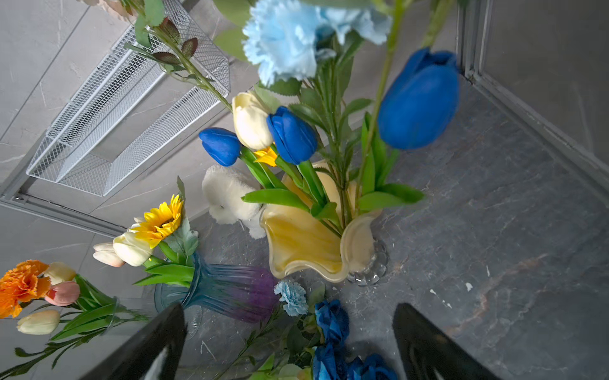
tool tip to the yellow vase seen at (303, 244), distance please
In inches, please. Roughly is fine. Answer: It's 7 inches.
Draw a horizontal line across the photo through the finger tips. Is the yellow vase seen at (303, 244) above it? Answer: Yes.
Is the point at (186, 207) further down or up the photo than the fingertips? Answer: In the photo, the point at (186, 207) appears further up.
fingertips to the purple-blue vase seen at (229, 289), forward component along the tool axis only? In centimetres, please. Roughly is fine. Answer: That'd be 20 centimetres.
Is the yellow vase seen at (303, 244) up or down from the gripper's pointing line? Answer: It's down in the gripper's frame.
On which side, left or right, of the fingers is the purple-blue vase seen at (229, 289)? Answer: That's left.
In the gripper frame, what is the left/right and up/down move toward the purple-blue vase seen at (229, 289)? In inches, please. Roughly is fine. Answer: You'd move 4 inches left and 9 inches down.
